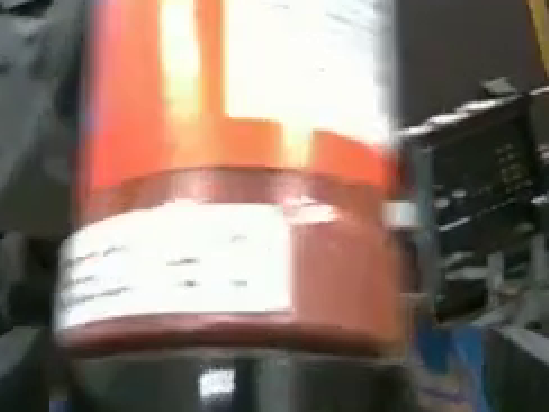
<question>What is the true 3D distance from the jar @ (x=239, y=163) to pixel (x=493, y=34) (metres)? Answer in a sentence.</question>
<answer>The jar @ (x=239, y=163) and pixel (x=493, y=34) are 3.696 metres apart.</answer>
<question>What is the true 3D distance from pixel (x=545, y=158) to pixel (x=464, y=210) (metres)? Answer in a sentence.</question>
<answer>Pixel (x=545, y=158) and pixel (x=464, y=210) are 0.305 metres apart.</answer>
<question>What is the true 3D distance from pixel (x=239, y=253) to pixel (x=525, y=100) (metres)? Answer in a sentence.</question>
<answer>Pixel (x=239, y=253) and pixel (x=525, y=100) are 2.387 metres apart.</answer>
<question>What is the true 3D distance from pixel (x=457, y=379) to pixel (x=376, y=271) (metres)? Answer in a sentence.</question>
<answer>Pixel (x=457, y=379) and pixel (x=376, y=271) are 2.725 metres apart.</answer>
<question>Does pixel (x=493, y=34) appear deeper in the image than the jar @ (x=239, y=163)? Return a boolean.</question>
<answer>true</answer>
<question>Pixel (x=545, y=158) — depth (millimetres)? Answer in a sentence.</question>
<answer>Looking through the camera, pixel (x=545, y=158) is about 2379 millimetres away.</answer>
